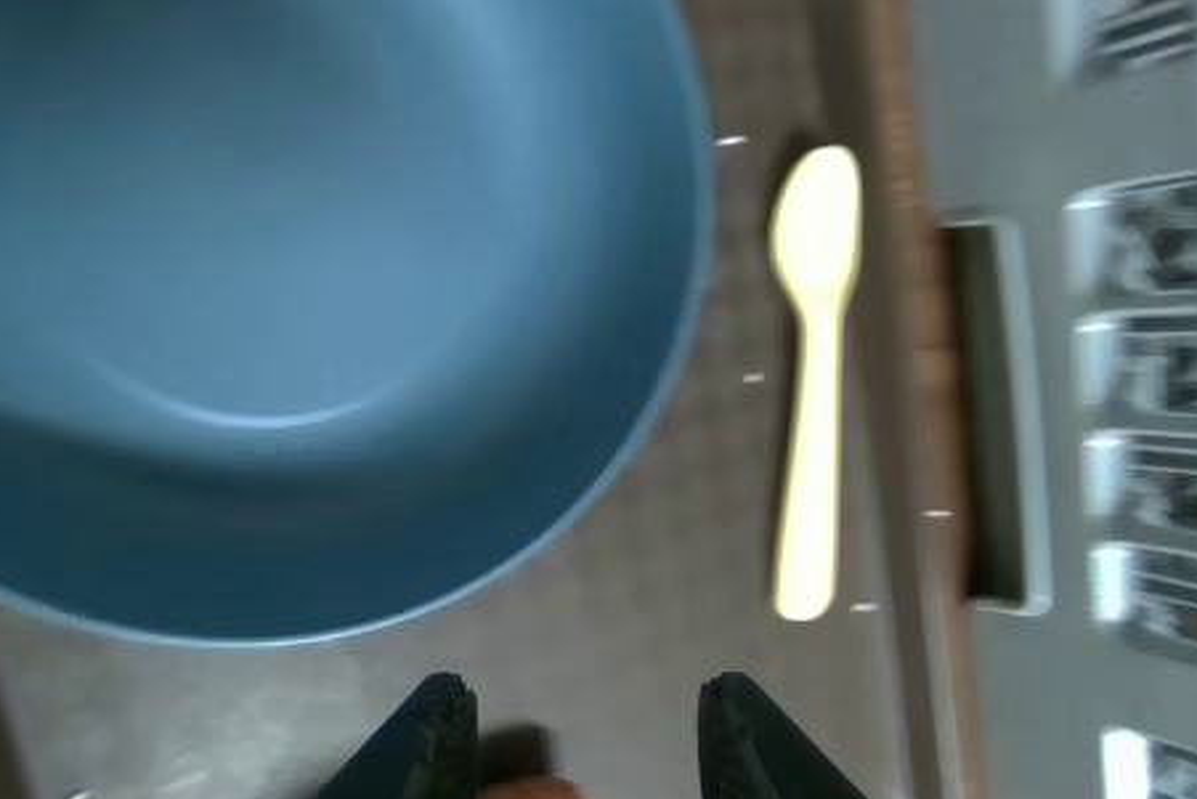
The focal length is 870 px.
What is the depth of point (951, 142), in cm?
30.9
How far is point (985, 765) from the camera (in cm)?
35.6
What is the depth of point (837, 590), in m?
0.31
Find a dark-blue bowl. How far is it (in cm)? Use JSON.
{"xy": [216, 211], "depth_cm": 21.1}
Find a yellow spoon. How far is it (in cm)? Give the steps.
Pixel: (818, 208)
Opposite edges: (797, 620), (819, 150)
Size in pixels = sqrt((819 - 797)^2 + (620 - 150)^2) = 471 px
Real size: about 16.0 cm
Distance from the camera = focal length * real size / size in pixels = 870 * 16.0 / 471 = 29.6 cm
